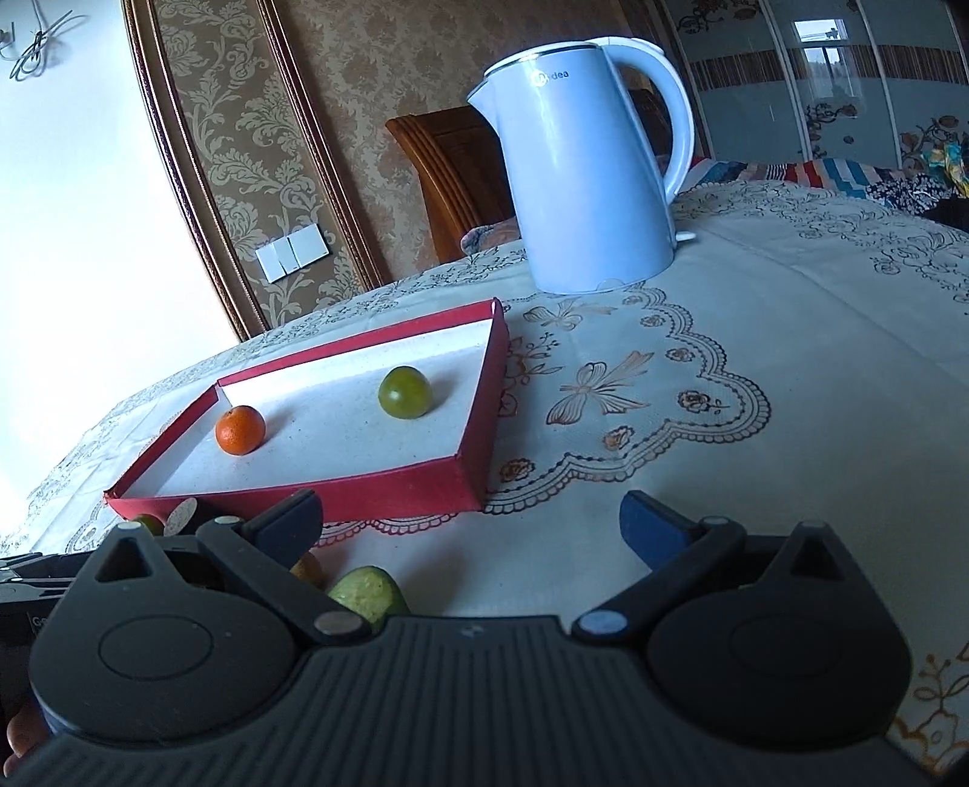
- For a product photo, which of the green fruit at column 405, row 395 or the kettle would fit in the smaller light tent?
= the green fruit
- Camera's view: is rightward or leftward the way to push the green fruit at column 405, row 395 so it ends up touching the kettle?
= rightward
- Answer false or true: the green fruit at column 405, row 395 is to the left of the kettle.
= true
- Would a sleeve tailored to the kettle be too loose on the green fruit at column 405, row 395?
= yes
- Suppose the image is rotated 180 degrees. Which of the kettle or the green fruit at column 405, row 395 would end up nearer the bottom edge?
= the kettle
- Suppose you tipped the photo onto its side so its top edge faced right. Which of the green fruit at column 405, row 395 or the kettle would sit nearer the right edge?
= the kettle
